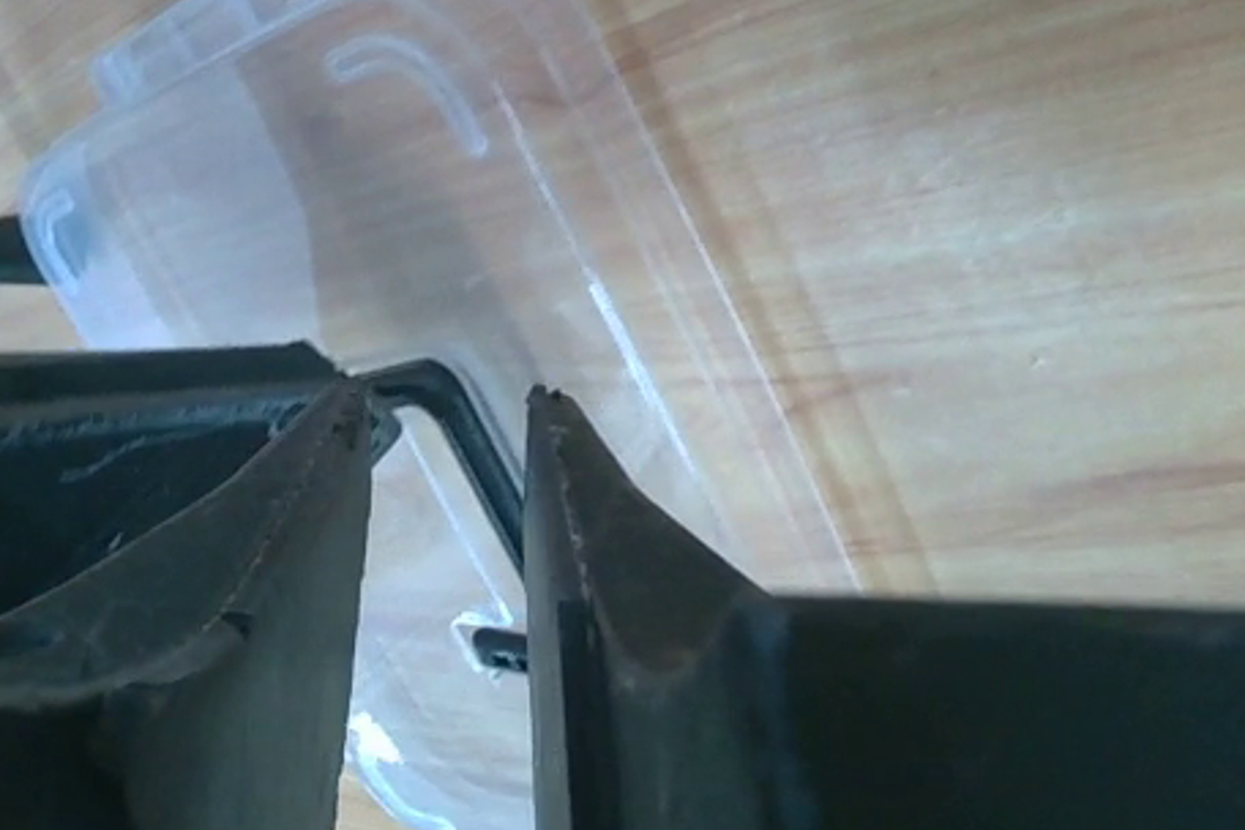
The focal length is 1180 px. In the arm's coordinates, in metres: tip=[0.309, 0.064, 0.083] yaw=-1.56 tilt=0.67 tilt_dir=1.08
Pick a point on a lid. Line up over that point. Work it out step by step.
Lid: at (359, 178)
Spot straight below the gripper: (684, 192)
Gap right in the picture ≈ -0.072 m
Gap up in the picture ≈ -0.019 m
Picture right, in the arm's axes = (cos(yaw), sin(yaw)) = (cos(-1.56), sin(-1.56)) = (0.011, -1.000)
Picture up, in the arm's axes = (-sin(yaw), cos(yaw)) = (1.000, 0.011)
Move = gap right · picture right + gap up · picture up = -0.072 · (0.011, -1.000) + (-0.019) · (1.000, 0.011) = (-0.020, 0.072) m
Goal = tip + move = (0.309, 0.064) + (-0.020, 0.072) = (0.289, 0.136) m
Distance to move = √((-0.020)² + 0.072²) = 0.075 m
Lined up before moving (within 0.02 m)? 0.075 ≥ 0.02, so no
